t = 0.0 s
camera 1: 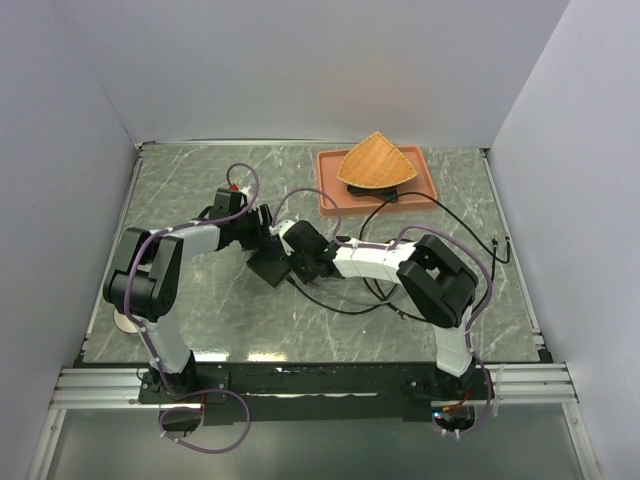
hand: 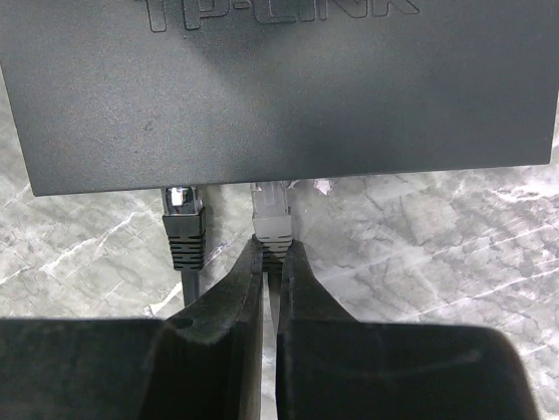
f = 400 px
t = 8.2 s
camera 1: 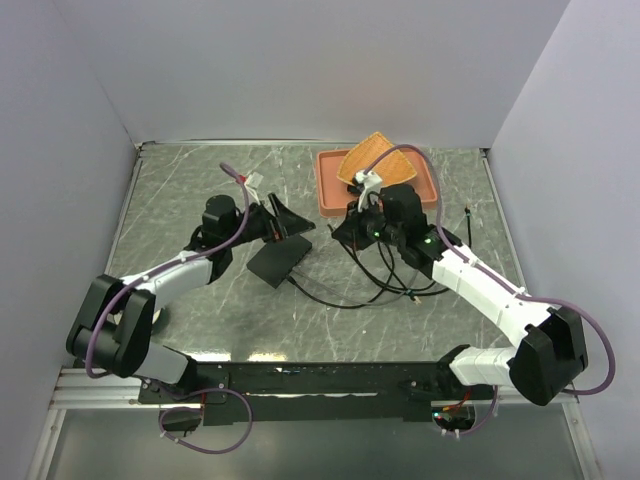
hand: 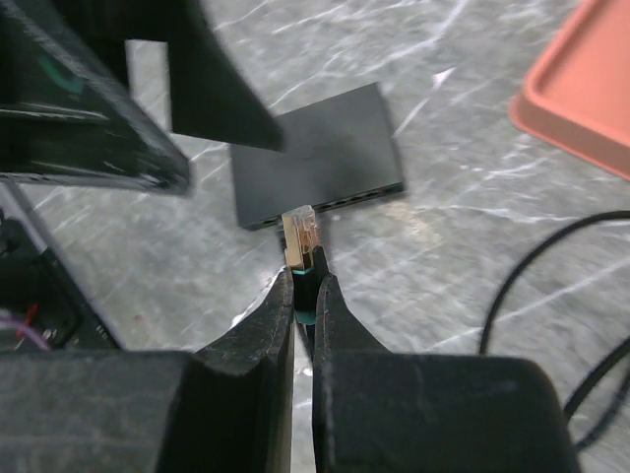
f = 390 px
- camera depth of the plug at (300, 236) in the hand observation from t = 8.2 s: 14.3 centimeters
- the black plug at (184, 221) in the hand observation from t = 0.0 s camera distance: 13.9 centimeters
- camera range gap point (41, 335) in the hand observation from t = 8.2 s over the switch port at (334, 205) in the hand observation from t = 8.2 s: 9.3 centimeters
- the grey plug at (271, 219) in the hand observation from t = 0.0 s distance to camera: 13.6 centimeters
